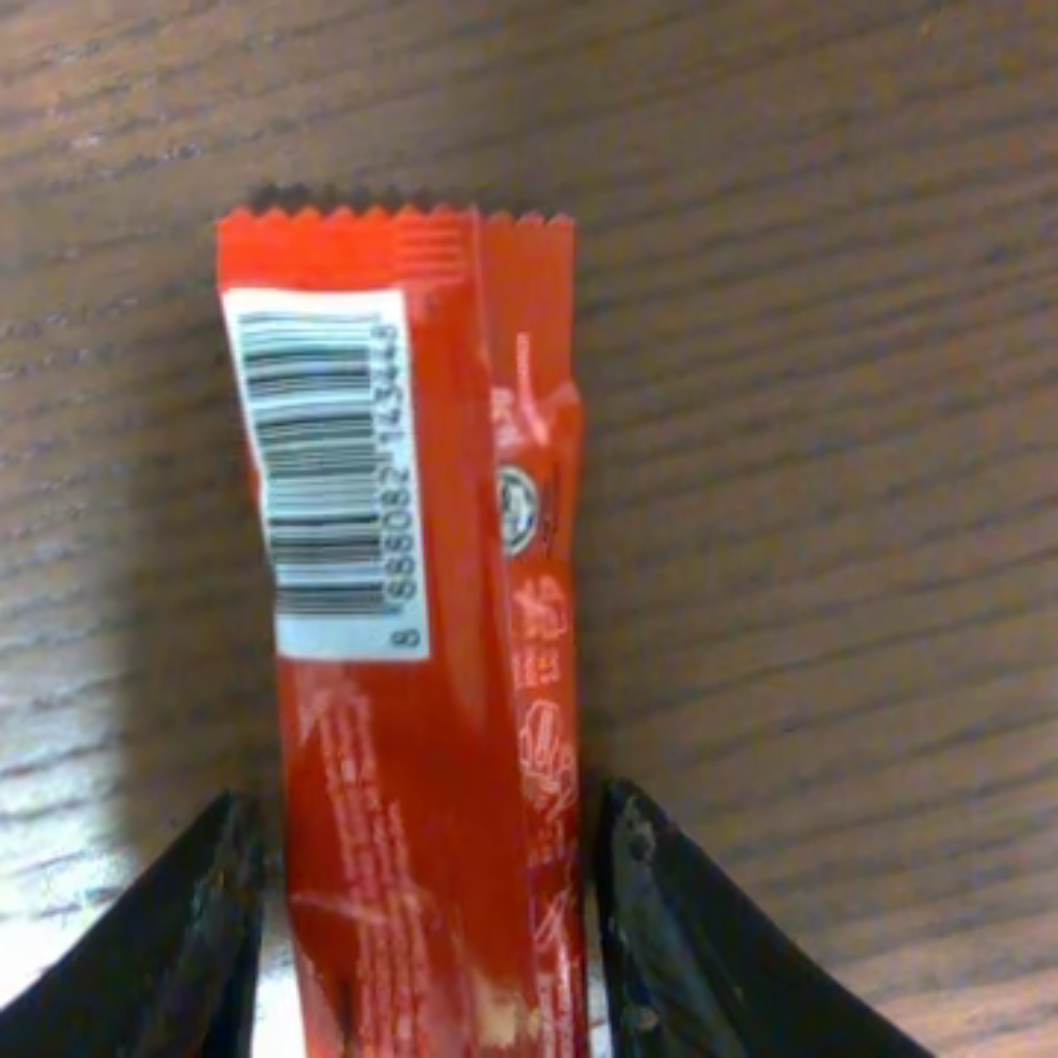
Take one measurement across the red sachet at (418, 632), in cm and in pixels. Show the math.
Physical size ≈ 2.7 cm
Edges: (276, 639), (572, 625)
Size in pixels = √((572 − 276)² + (639 − 625)²) = 296 px
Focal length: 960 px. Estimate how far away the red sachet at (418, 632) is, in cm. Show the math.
Depth = focal length × physical size ÷ size in pixels = 960 × 2.7 ÷ 296 = 8.8 cm
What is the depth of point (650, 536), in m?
0.095
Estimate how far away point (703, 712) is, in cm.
9.7
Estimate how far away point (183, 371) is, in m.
0.094
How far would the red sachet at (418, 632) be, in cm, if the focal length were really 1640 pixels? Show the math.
Depth = focal length × physical size ÷ size in pixels = 1640 × 2.7 ÷ 296 = 15.0 cm
